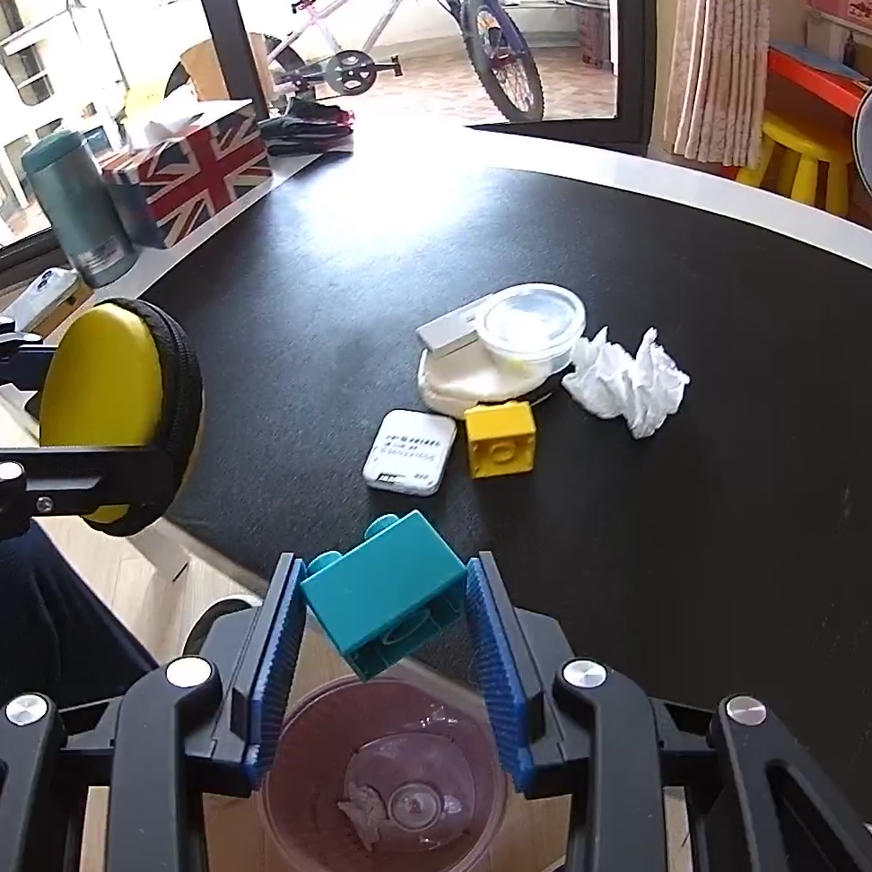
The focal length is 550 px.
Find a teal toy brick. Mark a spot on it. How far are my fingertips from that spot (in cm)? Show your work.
Where the fingertips would meet: pixel (385, 587), depth ≈ 12.9 cm
Teal toy brick: pixel (383, 603), depth ≈ 10.9 cm
Ahead = object depth − fingertip depth = 10.9 − 12.9 = -2.0 cm
Right of the fingertips ≈ -0.1 cm
Down from the fingertips ≈ -0.2 cm
Total distance = √(ahead² + right² + down²) = √((-2.0)² + (-0.1)² + (-0.2)²) = 2.0 cm
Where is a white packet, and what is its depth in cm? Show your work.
Pixel: (410, 452)
Edge pixels: (374, 440), (445, 464)
Apparent span = √((445 − 374)² + (464 − 440)²) = 75 px
Physical span ≈ 4.0 cm
Depth = focal length × physical span / apparent span = 550 × 4.0 / 75 = 29.3 cm
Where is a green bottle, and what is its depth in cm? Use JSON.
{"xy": [76, 208], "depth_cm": 42.3}
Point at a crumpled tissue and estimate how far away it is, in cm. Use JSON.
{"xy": [630, 383], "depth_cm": 24.3}
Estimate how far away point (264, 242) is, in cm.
46.6
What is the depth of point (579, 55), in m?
2.09
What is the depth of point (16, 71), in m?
1.95
